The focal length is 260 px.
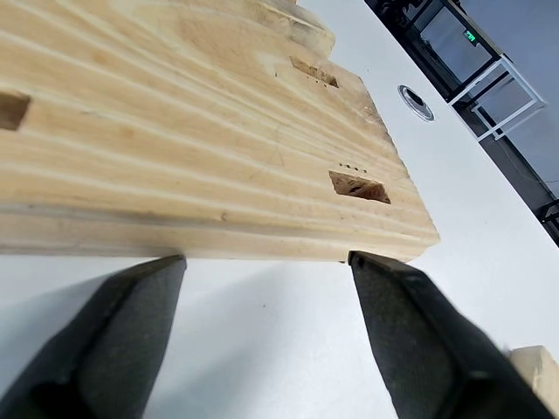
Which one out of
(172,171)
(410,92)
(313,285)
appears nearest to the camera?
(172,171)

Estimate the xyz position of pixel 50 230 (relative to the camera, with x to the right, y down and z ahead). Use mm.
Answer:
(-63, 1, 74)

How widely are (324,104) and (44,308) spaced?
0.16m

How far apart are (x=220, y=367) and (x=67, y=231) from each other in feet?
0.22

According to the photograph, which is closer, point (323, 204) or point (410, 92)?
point (323, 204)

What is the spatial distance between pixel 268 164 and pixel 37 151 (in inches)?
2.82

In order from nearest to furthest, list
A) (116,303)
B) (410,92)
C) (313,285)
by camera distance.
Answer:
(116,303) < (313,285) < (410,92)

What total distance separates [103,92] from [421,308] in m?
0.11

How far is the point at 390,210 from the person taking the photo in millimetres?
141

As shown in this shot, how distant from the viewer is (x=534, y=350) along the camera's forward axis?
163 mm

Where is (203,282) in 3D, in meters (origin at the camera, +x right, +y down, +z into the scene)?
(-0.030, 0.022, 0.106)

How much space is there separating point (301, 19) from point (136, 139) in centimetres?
17.2

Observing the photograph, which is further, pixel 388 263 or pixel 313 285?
pixel 313 285

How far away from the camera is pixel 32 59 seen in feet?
0.26

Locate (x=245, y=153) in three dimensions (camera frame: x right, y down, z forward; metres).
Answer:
(-0.013, -0.030, 0.105)

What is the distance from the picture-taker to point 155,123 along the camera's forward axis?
90mm

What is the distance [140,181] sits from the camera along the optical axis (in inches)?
3.07

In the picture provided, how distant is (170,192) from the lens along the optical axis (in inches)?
3.19

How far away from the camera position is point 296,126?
0.13 m

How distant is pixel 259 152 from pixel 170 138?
0.115 ft

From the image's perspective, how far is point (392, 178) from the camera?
0.528 ft

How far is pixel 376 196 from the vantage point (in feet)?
0.50
